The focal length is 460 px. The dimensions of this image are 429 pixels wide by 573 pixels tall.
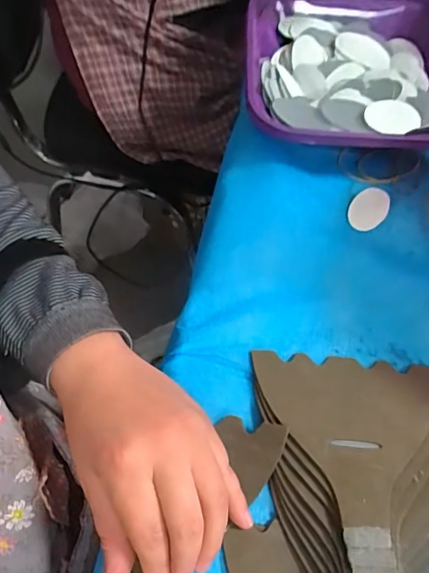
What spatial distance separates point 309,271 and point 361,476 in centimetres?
15.5

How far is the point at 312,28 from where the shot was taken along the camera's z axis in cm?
48.7

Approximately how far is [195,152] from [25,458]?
649 mm

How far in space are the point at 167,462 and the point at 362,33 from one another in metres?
0.45

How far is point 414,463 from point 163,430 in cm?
15.8

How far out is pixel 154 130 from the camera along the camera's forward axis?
81.0 cm

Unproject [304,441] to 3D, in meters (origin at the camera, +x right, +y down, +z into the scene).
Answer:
(0.056, 0.098, 0.274)

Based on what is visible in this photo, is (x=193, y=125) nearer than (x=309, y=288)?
No

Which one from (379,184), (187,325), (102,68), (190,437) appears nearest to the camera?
(190,437)

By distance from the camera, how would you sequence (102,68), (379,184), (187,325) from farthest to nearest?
(102,68) → (379,184) → (187,325)

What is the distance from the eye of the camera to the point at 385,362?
0.33m

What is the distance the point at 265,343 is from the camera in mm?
326

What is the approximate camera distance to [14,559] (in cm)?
25.4

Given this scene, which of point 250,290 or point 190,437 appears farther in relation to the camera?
point 250,290

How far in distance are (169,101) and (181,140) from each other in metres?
0.06

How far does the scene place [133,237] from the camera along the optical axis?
1.29 metres

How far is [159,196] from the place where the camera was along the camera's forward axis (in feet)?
2.83

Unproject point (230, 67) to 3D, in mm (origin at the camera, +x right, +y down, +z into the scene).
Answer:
(21, -312, 775)

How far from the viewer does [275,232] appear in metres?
0.37

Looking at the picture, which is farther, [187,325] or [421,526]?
[187,325]

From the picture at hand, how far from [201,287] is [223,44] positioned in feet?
1.80

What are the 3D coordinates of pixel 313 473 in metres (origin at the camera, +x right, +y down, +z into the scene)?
(0.059, 0.113, 0.260)

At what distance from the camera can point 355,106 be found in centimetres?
40.3
